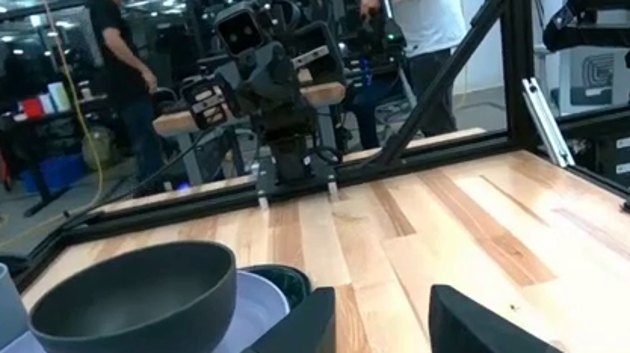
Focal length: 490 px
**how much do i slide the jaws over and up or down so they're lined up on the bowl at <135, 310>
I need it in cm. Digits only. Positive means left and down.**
(18.9, 15.8)

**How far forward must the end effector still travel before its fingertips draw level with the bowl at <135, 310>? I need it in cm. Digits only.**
27.2

